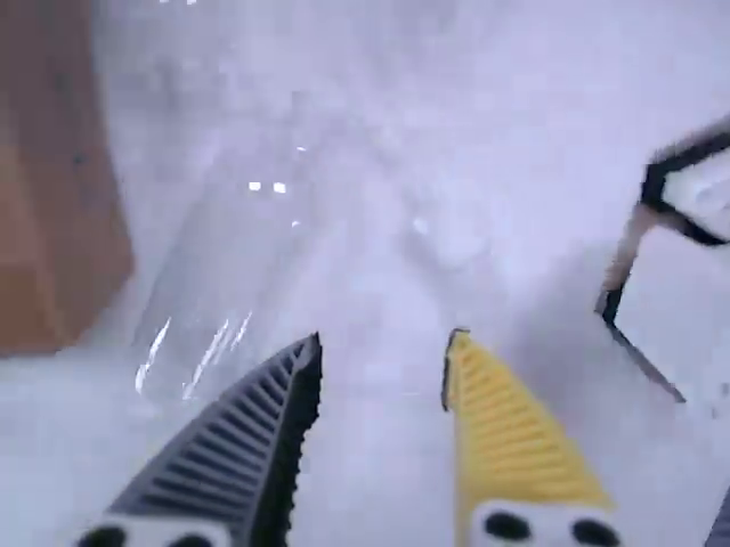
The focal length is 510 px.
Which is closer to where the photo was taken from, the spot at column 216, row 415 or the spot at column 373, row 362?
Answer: The spot at column 216, row 415
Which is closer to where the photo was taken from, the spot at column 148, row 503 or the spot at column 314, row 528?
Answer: The spot at column 148, row 503
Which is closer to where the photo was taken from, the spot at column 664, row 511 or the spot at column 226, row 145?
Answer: The spot at column 226, row 145
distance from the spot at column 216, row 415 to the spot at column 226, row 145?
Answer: 124mm
